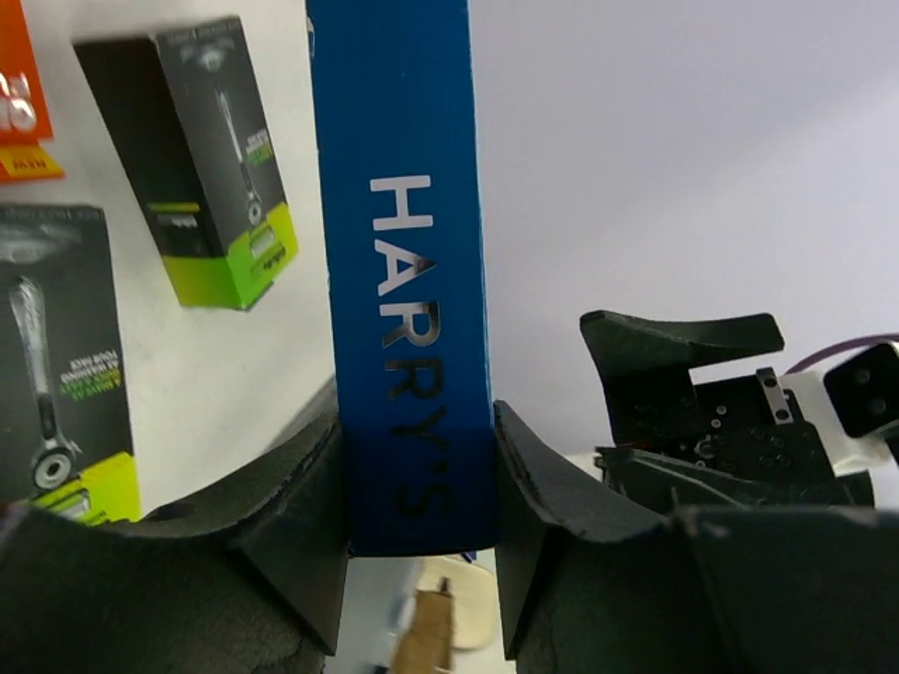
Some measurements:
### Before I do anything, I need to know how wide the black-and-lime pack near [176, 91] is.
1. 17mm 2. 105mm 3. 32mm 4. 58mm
2. 105mm

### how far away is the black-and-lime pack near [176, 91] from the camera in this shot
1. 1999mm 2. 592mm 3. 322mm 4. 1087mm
3. 322mm

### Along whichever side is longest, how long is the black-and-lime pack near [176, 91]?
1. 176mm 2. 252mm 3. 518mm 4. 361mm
1. 176mm

